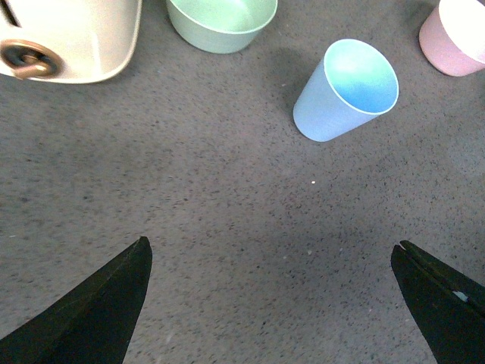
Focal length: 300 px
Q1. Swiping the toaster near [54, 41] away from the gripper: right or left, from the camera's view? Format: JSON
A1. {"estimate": "left"}

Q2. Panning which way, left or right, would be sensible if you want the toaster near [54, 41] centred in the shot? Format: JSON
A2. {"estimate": "left"}

